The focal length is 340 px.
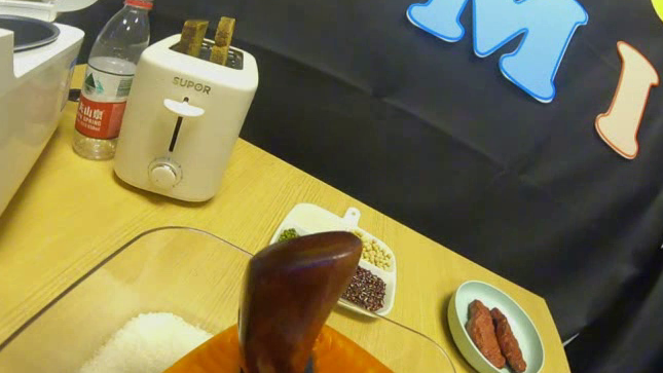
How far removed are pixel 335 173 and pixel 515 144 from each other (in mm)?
379

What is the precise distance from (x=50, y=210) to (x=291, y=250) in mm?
281

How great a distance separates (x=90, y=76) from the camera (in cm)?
25.6

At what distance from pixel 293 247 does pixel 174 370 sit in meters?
0.069

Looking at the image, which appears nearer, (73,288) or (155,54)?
(73,288)

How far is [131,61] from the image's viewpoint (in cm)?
26.1

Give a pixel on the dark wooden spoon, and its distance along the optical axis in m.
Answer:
(293, 296), 0.073 m

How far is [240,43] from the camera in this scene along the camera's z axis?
1.766ft

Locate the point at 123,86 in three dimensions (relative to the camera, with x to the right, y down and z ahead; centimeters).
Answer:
(-20.4, -11.6, 27.0)

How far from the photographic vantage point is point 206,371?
88 mm

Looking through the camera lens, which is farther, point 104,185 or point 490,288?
point 490,288

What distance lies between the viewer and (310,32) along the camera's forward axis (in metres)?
0.532

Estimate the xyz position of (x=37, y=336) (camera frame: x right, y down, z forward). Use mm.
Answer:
(-184, 115, 128)

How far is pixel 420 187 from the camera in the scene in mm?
642

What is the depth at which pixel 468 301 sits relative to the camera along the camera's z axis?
1.405ft

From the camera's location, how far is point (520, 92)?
561mm

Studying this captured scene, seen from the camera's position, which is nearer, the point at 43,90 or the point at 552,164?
the point at 43,90

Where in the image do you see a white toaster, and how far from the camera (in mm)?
(184, 115), 252 mm

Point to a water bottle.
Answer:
(111,75)

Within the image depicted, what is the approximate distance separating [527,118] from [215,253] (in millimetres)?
629
